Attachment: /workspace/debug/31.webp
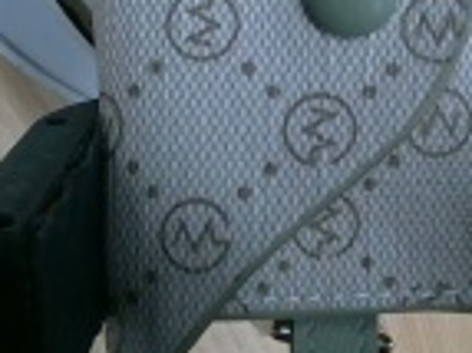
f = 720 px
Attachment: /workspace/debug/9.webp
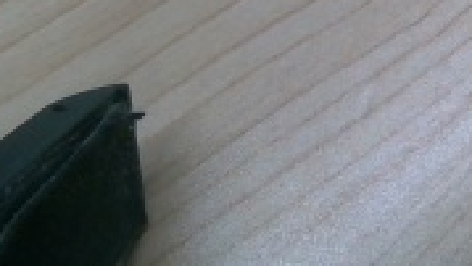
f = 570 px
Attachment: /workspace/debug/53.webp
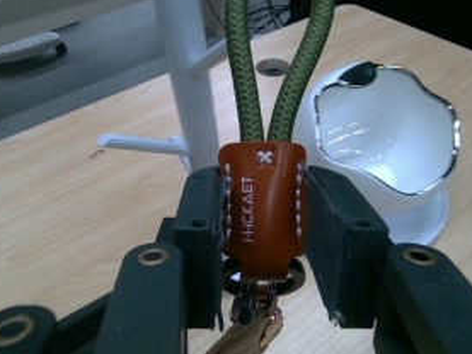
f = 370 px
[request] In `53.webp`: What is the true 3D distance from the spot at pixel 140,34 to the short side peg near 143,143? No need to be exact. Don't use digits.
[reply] one hundred eighty-four centimetres
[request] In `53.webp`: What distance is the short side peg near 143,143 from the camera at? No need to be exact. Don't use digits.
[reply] twenty centimetres
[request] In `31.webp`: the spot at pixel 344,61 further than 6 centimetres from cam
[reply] yes
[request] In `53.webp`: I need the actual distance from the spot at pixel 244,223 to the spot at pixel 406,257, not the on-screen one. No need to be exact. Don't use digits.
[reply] four centimetres
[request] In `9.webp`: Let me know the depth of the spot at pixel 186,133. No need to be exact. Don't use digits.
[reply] eleven centimetres
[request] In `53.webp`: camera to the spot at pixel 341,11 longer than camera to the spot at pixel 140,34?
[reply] no
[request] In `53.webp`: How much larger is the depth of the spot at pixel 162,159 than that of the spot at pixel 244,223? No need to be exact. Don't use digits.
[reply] thirty-one centimetres
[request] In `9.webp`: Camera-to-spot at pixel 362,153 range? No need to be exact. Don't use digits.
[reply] ten centimetres
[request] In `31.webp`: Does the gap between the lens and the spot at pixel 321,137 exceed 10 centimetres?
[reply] no
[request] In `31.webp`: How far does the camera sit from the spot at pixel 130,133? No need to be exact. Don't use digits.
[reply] nine centimetres
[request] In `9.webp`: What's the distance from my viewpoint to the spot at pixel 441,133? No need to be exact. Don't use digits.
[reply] ten centimetres
